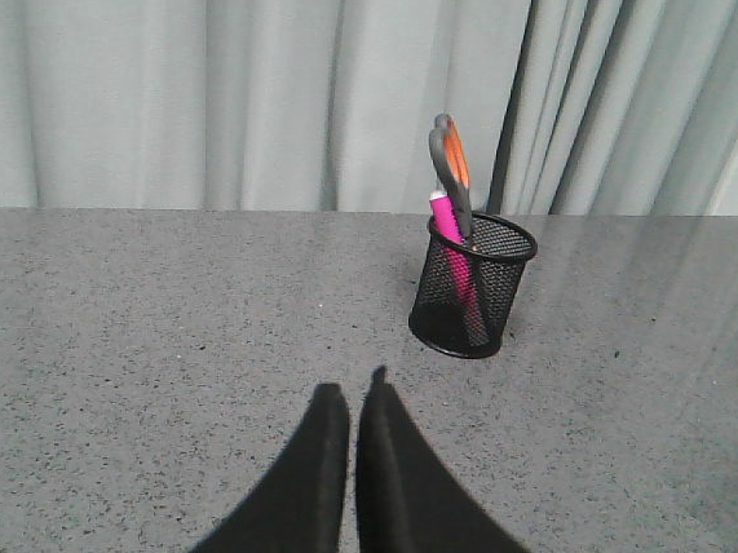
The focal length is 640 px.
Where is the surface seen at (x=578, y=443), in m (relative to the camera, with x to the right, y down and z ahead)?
(0.146, 0.117, 0.457)

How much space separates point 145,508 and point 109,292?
220 mm

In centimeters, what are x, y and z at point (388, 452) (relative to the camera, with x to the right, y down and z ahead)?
(0.3, 2.4, 8.8)

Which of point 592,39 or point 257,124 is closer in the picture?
point 257,124

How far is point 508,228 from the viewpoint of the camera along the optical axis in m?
0.53

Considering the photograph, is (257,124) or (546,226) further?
(546,226)

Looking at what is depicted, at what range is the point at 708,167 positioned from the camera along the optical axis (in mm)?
942

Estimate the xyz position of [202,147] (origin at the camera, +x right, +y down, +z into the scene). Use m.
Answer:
(-0.172, -0.133, 0.651)

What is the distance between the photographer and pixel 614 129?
83.3 cm

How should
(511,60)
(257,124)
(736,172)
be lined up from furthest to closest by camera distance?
(736,172)
(511,60)
(257,124)

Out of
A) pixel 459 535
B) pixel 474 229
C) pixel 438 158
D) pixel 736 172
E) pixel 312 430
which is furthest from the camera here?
pixel 736 172

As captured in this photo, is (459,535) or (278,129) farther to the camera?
(278,129)

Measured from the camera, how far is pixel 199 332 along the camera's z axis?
48.9 centimetres

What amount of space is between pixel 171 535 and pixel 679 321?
0.53 m

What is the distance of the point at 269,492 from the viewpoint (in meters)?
0.08

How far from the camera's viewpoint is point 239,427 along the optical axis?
41.0cm

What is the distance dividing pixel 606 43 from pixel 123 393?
67.6cm

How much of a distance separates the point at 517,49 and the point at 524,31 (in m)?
0.02

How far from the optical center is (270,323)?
517mm

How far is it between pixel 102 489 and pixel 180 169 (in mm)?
374

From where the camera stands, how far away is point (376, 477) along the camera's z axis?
0.09 metres

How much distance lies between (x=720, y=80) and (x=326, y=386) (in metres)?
0.94

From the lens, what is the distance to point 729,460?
0.47m
